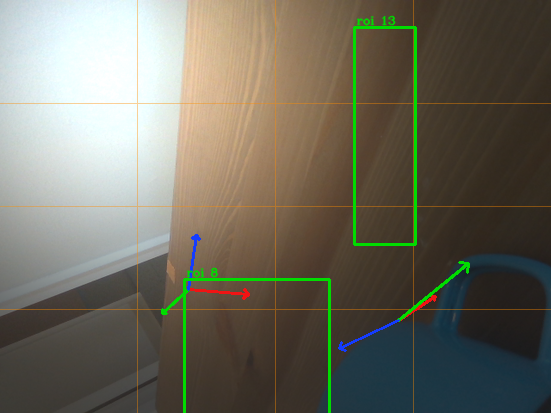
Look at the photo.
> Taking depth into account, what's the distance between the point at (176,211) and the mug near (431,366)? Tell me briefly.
About 0.310m apart.
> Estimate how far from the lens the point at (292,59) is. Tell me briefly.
The depth is 0.262m.
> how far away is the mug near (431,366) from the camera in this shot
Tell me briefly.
The camera is 0.170m from the mug near (431,366).
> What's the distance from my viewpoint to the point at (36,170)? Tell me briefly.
0.694m or so.
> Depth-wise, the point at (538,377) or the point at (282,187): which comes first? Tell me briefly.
The point at (538,377) is closer.
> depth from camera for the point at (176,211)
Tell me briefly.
About 0.444m.
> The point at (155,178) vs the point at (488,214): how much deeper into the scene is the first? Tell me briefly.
Roughly 0.634m.
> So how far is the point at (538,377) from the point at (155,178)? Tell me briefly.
They're about 0.736m apart.
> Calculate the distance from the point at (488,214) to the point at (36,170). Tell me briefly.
Straight line: 0.639m.
